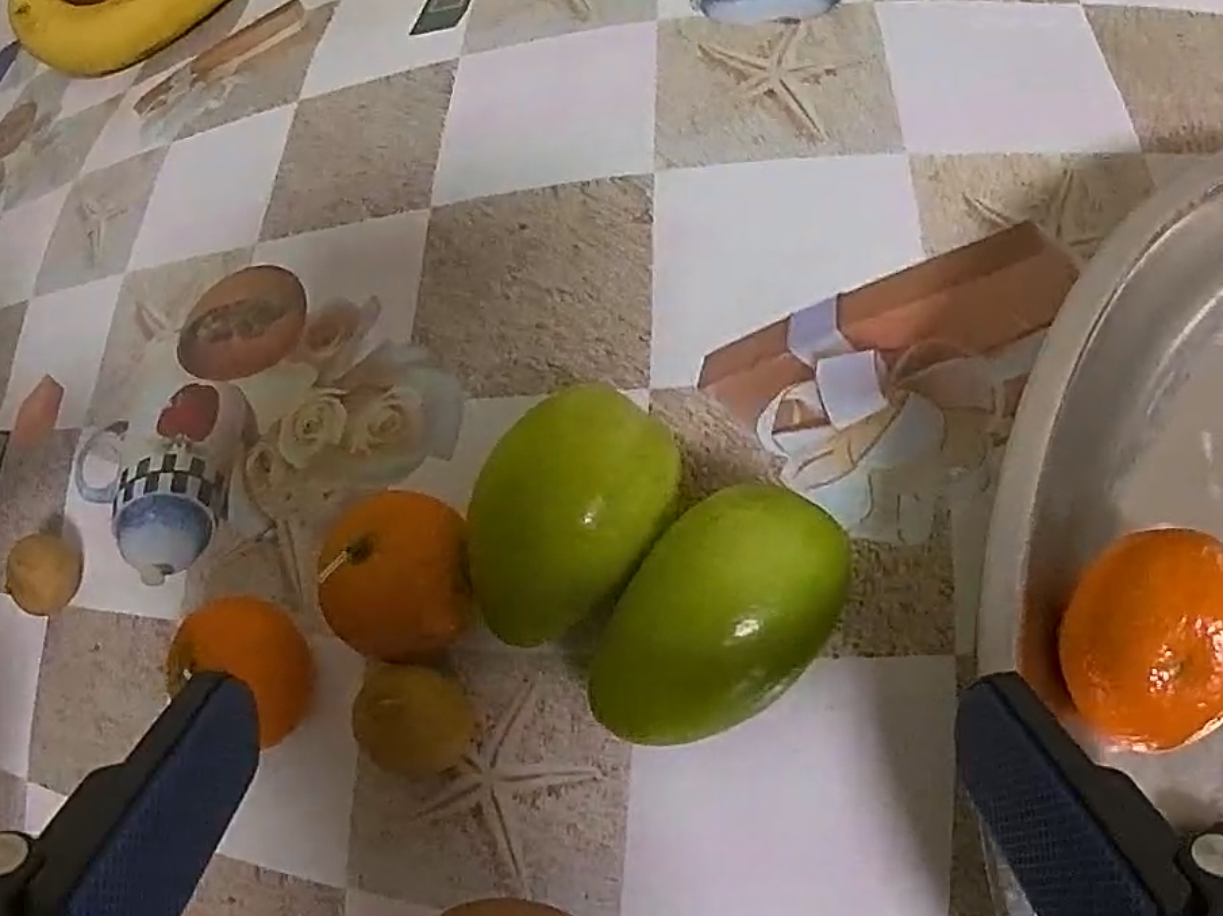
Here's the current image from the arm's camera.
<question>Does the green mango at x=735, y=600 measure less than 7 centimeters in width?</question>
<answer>Yes</answer>
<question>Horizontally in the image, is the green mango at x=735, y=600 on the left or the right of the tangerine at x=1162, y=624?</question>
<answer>Left</answer>
